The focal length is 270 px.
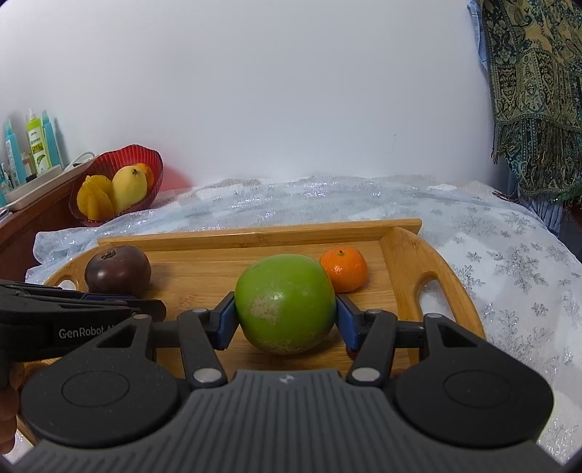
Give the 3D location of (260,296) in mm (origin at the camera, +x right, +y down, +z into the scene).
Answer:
(-12, 28, 116)

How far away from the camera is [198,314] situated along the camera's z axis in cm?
9.8

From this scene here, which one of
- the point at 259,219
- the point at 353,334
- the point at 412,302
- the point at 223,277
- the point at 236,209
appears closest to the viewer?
the point at 353,334

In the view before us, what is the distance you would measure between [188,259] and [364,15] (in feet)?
1.704

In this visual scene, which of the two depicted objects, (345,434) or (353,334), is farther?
(353,334)

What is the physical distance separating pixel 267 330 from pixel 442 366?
76 mm

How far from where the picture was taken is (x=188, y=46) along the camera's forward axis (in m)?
0.441

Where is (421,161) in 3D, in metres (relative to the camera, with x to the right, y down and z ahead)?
(0.280, -0.152, 0.511)

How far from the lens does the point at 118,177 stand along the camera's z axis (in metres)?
0.407

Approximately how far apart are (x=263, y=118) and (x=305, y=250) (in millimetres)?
367

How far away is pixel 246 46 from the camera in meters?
0.437

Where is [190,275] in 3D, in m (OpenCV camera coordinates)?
(-0.092, 0.040, 0.239)

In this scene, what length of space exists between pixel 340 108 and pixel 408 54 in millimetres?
186

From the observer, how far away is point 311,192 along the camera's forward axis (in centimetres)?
41.6

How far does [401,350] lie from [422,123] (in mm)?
490

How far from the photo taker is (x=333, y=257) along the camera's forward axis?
0.194 m

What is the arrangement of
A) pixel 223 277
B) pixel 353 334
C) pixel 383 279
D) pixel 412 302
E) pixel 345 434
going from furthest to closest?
pixel 223 277 → pixel 383 279 → pixel 412 302 → pixel 353 334 → pixel 345 434

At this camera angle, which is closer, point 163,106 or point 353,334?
point 353,334

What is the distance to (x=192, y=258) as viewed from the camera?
26.3 centimetres

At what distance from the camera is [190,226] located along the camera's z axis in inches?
14.15

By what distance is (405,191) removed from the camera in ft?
1.263

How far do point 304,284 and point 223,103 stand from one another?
0.504m

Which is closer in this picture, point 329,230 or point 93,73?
point 329,230
